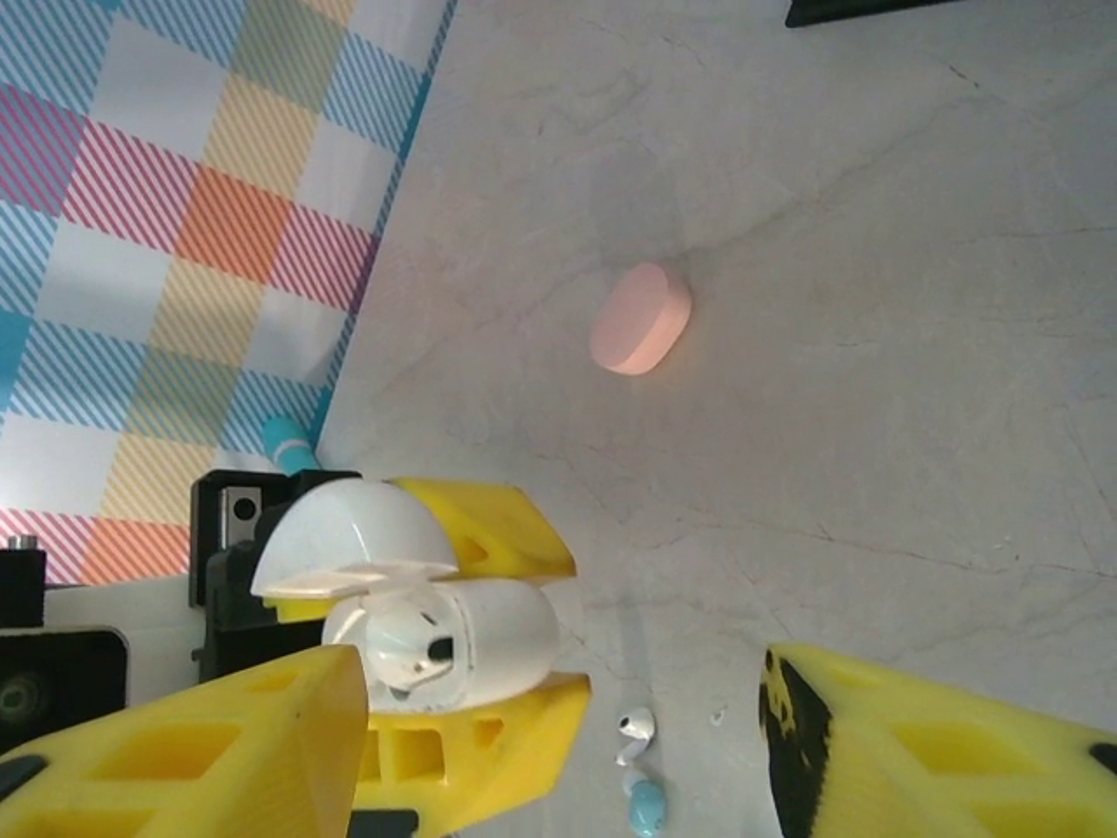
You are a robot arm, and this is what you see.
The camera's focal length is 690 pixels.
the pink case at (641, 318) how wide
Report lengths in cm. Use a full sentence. The breadth of the pink case at (641, 318) is about 4 centimeters.
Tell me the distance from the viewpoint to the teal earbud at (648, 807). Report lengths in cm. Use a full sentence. The teal earbud at (648, 807) is at a depth of 30 centimeters.
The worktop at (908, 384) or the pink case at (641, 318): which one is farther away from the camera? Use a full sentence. Of the pair the worktop at (908, 384) and the pink case at (641, 318), the one farther out is the pink case.
